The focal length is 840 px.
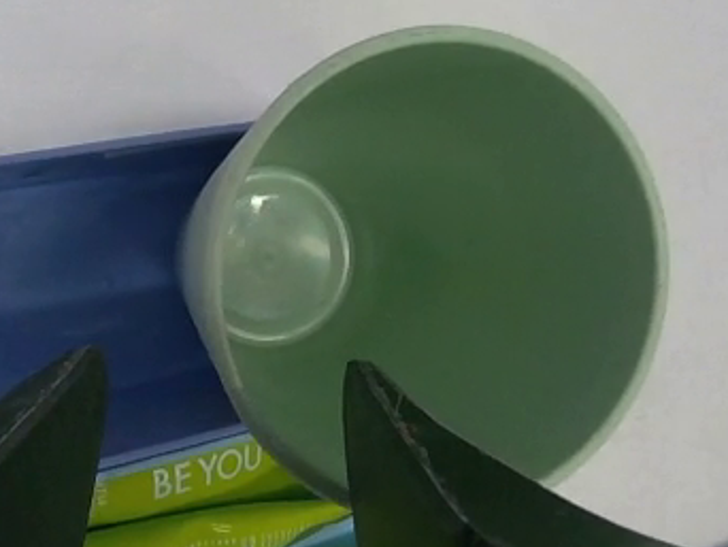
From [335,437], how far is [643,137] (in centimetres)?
26.0

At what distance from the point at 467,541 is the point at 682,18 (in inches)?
14.57

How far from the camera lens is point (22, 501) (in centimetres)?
9.4

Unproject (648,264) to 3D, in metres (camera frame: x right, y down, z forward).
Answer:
(0.052, -0.002, 0.162)

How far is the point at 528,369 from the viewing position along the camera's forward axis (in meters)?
0.179

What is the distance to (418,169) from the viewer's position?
7.96 inches

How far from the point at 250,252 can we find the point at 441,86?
4.24 inches

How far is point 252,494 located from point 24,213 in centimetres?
11.3

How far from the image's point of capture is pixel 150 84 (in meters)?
0.265

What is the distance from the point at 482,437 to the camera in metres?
0.175

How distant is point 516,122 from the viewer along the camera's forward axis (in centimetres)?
16.8

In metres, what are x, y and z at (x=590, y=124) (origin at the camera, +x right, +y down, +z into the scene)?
(0.040, -0.027, 0.158)

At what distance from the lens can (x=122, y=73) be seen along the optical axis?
0.851ft

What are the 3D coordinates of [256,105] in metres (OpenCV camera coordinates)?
(-0.037, -0.057, 0.285)

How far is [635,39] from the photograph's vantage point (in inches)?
14.82

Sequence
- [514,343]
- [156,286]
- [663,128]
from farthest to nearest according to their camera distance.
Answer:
1. [663,128]
2. [156,286]
3. [514,343]

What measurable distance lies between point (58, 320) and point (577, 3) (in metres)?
0.246

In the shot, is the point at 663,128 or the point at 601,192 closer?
the point at 601,192

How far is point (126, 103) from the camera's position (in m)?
0.261

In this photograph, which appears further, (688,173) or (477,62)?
(688,173)

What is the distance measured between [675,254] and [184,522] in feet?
0.845

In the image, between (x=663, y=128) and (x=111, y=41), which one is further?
(x=663, y=128)

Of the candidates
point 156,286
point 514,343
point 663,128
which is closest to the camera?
point 514,343
